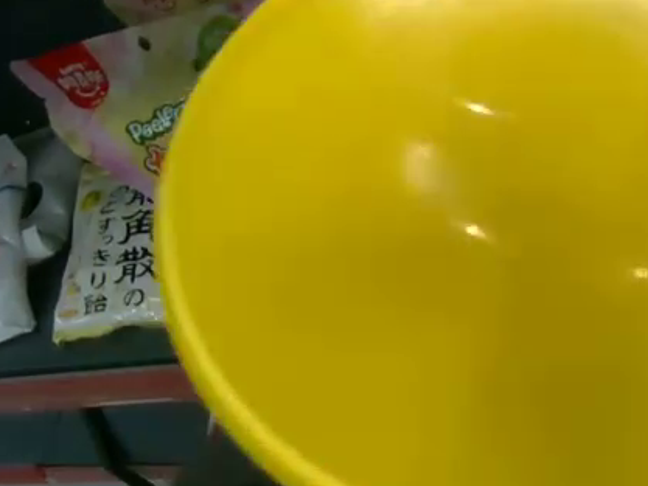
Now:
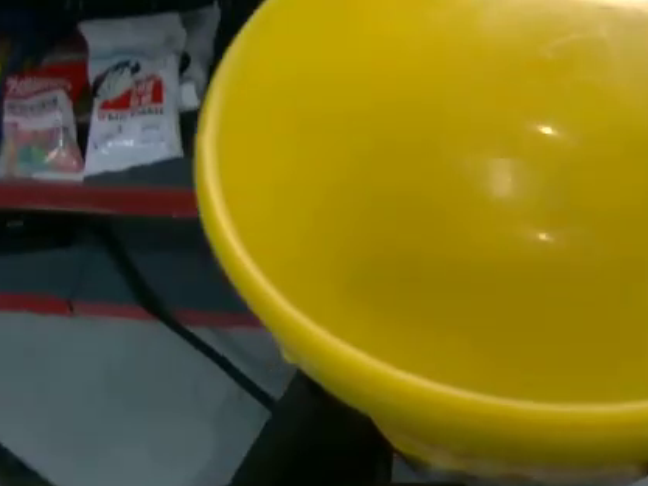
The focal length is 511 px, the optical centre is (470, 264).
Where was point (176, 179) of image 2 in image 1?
[21, 365]
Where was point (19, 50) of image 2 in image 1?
out of view
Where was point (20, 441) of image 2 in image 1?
out of view
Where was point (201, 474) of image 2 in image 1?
out of view
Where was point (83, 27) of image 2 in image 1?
out of view
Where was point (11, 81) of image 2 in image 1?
out of view
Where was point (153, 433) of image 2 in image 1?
out of view
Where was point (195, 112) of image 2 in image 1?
[39, 265]
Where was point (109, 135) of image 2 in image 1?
out of view
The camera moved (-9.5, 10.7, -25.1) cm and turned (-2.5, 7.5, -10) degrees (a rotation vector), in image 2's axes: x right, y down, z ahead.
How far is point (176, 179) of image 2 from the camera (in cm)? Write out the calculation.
In image 1: (21, 365)
Lens distortion: small
With the camera's turn undone = (21, 365) rotated by (2.5, -7.5, 10) degrees = (-122, 258)
Shift in x = -122 − 176 = -298 px
Pixels from centre = -122 − 470 = -592 px
Depth = (focal length × move right − pixels from centre × move ahead) ÷ shift = (511 × (-9.5) − (-592) × (-25.1)) ÷ (-298) = (-4854.5 − 14859.2) ÷ (-298) = -19713.7 ÷ (-298) = 66.2 cm
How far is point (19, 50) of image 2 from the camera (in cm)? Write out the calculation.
In image 1: out of view, so can't triangulate
Estimated depth ≈ 74.6 cm
